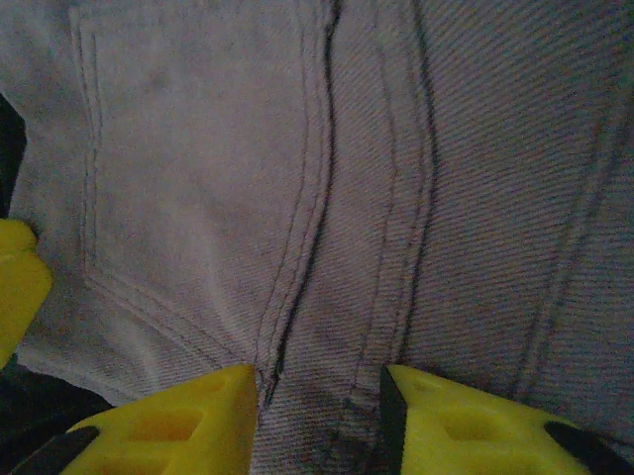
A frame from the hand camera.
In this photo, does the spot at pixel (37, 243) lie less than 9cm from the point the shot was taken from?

no

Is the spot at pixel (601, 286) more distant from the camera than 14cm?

no

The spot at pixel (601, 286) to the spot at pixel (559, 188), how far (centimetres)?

2.0cm

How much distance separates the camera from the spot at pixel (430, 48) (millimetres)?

78mm

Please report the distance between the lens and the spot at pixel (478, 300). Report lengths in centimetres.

8.4cm

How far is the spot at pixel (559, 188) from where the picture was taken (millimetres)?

74mm

